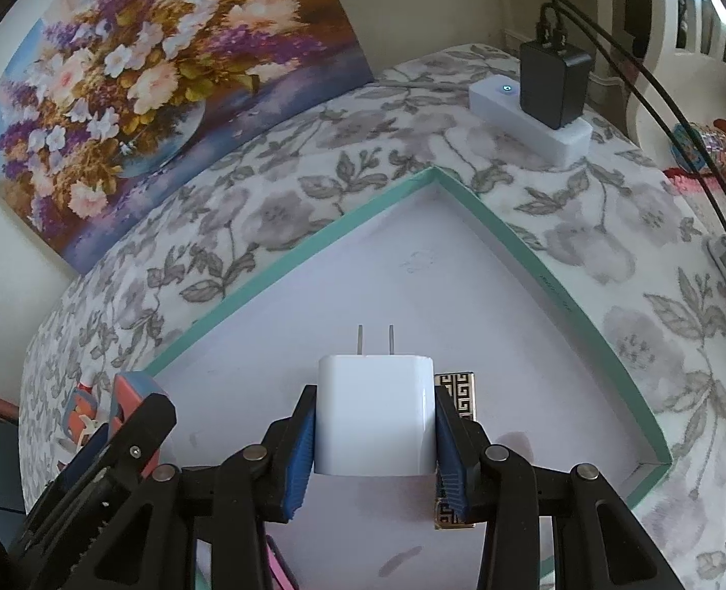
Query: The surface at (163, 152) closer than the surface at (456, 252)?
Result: no
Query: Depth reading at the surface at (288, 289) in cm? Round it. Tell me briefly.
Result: The depth is 22cm.
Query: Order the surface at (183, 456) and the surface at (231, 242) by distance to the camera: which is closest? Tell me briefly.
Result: I'd say the surface at (183, 456).
